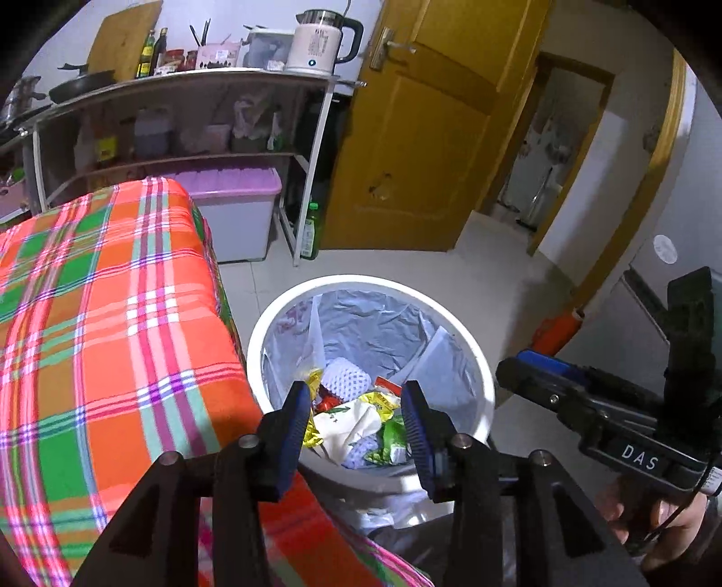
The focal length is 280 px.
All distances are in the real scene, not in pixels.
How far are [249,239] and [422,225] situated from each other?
2.741 feet

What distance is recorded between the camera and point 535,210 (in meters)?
2.78

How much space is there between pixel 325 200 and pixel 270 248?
1.020 feet

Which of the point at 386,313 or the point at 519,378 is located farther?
the point at 386,313

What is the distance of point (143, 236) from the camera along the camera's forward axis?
0.22 meters

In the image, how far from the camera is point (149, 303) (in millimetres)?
168

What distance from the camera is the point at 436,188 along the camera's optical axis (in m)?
1.18

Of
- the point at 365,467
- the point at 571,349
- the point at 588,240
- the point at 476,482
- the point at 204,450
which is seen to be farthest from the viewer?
the point at 588,240

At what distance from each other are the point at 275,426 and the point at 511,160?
9.817ft

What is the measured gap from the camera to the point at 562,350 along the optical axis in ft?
1.67

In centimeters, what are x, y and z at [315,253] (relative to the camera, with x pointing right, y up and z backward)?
(-17.7, 25.8, -112.9)

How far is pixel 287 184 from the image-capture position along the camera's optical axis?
116.0cm

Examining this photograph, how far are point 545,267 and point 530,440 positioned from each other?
1.95 m

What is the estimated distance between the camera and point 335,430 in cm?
31.9

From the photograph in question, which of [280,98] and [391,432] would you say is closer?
[391,432]

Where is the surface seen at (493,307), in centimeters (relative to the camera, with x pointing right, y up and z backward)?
(68.3, 4.3, -127.5)

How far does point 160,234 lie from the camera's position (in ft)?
0.75
